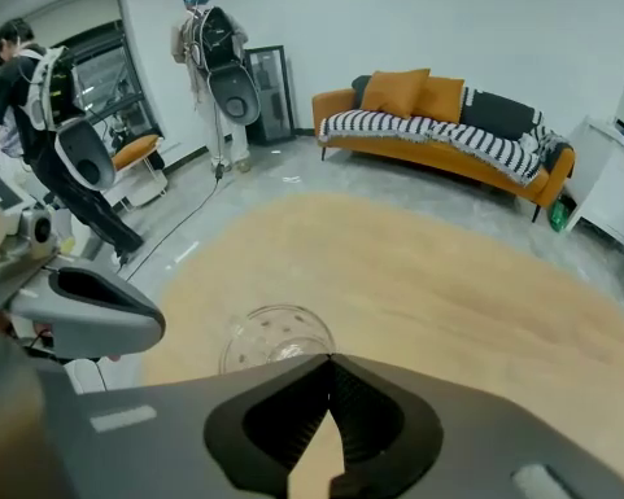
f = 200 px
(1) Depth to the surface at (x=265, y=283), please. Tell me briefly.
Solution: From the viewpoint of this photo, the surface at (x=265, y=283) is 10.7 inches away.
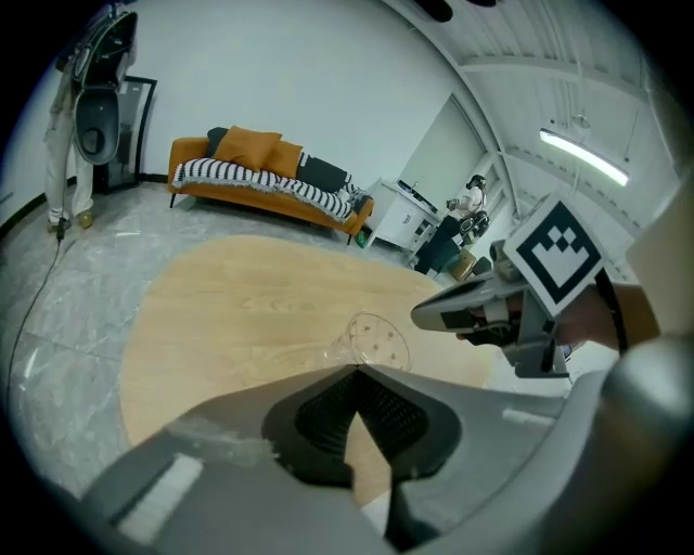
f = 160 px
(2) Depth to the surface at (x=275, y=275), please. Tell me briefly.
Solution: From the viewpoint of this photo, the surface at (x=275, y=275) is 10.9 inches away.
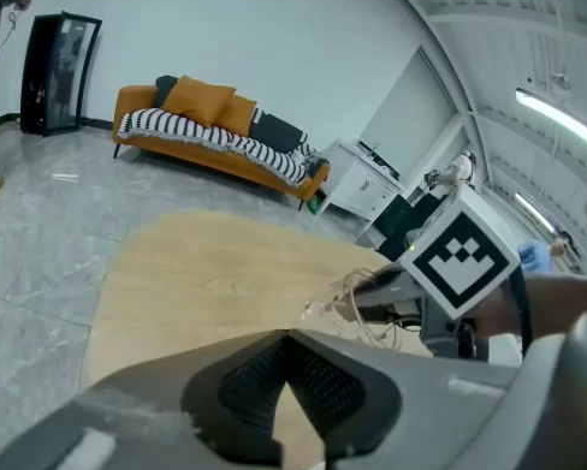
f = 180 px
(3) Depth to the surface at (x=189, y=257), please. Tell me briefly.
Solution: From the viewpoint of this photo, the surface at (x=189, y=257) is 10.7 inches away.
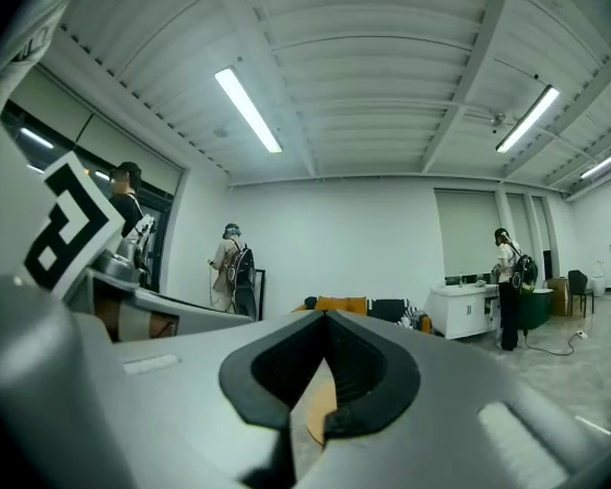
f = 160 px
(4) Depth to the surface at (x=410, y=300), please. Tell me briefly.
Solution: From the viewpoint of this photo, the surface at (x=410, y=300) is 78.5 inches away.
